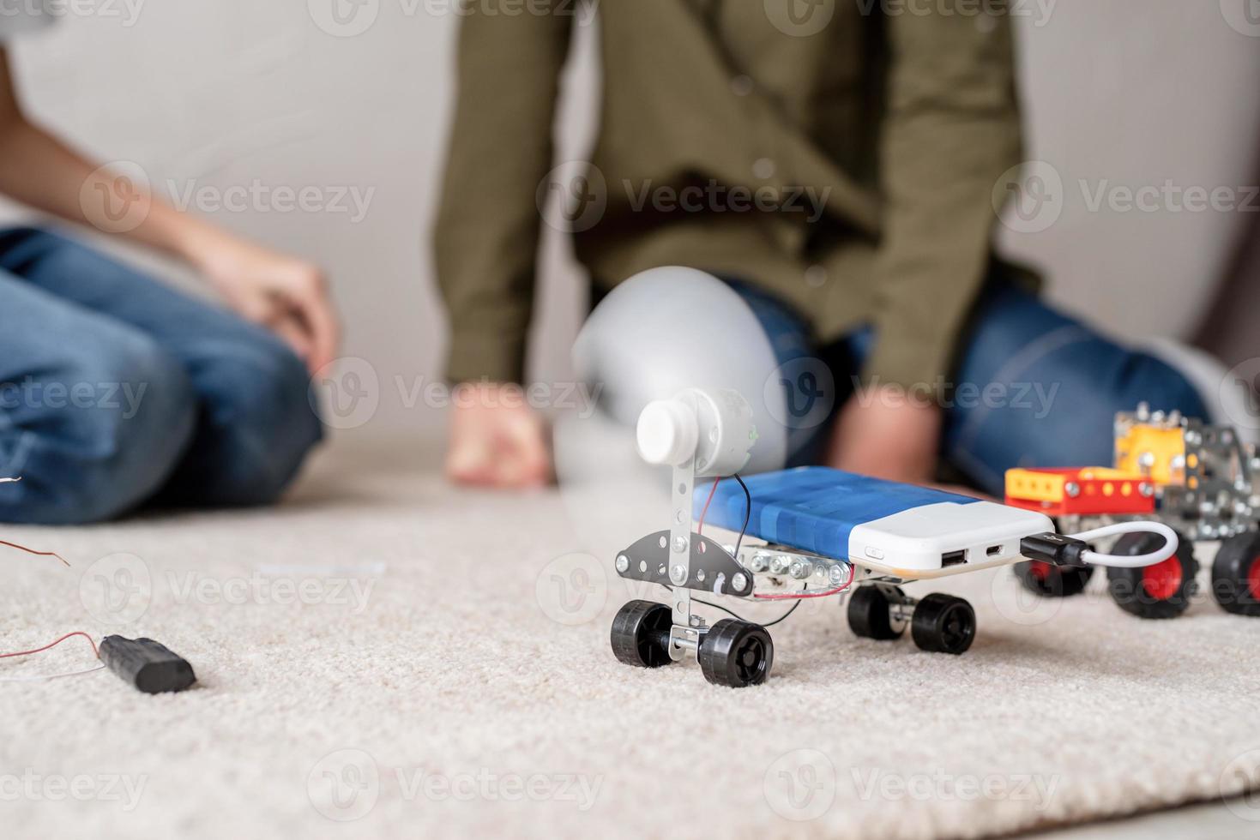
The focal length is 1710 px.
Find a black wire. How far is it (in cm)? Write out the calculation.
Location: (738, 560)
Endpoints: (738, 472), (746, 620)
Apparent span = √((746 - 738)² + (620 - 472)²) = 148 px
Actual span ≈ 5.6 cm
Depth = focal length × actual span / apparent span = 1710 × 5.6 / 148 = 64.7 cm
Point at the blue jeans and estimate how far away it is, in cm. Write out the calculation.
Location: (1003, 383)
Endpoints: (776, 353), (1203, 410)
Apparent span = √((1203 - 776)² + (410 - 353)²) = 431 px
Actual span ≈ 27.2 cm
Depth = focal length × actual span / apparent span = 1710 × 27.2 / 431 = 107.9 cm
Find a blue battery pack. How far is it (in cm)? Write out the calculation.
Location: (813, 505)
Endpoints: (697, 510), (977, 501)
Apparent span = √((977 - 697)² + (510 - 501)²) = 280 px
Actual span ≈ 10.6 cm
Depth = focal length × actual span / apparent span = 1710 × 10.6 / 280 = 64.7 cm
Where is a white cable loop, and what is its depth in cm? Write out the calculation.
Location: (1129, 558)
Endpoints: (1065, 536), (1178, 543)
Apparent span = √((1178 - 1065)² + (543 - 536)²) = 113 px
Actual span ≈ 4.2 cm
Depth = focal length × actual span / apparent span = 1710 × 4.2 / 113 = 63.6 cm
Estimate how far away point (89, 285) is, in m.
1.09
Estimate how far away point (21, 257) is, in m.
1.08
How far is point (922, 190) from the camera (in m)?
1.11
